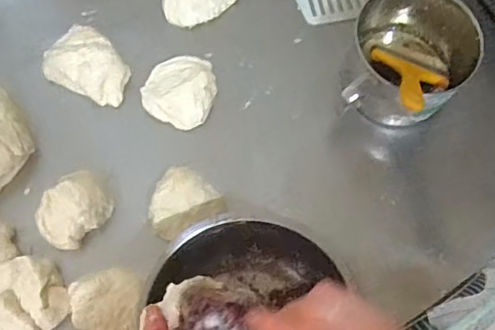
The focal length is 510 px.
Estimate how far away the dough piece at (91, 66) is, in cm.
58.3
